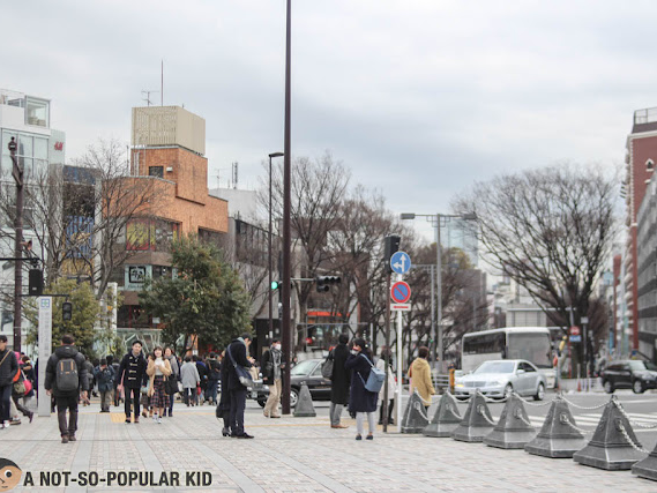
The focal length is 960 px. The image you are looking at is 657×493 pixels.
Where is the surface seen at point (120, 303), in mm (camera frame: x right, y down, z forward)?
(-10164, 2768, 47234)

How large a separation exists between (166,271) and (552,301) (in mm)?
24830

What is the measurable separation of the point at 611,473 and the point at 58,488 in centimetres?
602

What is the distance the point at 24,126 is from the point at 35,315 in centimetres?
2002

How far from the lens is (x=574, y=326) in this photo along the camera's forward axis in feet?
165

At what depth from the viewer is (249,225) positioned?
224 feet

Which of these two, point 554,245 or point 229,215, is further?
point 229,215

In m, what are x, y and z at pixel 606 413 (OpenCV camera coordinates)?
(3.31, 1.99, 11.39)

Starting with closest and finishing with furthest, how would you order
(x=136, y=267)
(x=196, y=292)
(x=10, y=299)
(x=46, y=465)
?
(x=46, y=465), (x=10, y=299), (x=196, y=292), (x=136, y=267)

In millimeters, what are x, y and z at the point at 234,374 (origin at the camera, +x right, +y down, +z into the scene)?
(-1480, 2028, 15253)

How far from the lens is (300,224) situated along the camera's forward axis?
5278 cm

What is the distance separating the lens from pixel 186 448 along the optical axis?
13.8 meters

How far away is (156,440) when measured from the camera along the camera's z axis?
1570cm

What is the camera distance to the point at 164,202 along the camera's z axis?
5710cm

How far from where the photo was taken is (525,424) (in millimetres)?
14119

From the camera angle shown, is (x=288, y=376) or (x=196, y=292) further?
(x=196, y=292)

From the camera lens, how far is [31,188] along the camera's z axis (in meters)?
41.5

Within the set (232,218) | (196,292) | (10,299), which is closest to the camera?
(10,299)

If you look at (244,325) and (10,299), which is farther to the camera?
(244,325)

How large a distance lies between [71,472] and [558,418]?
245 inches

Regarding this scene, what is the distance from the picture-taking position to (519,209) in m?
49.5

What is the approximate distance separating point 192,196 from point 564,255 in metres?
27.5

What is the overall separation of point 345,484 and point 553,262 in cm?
4087
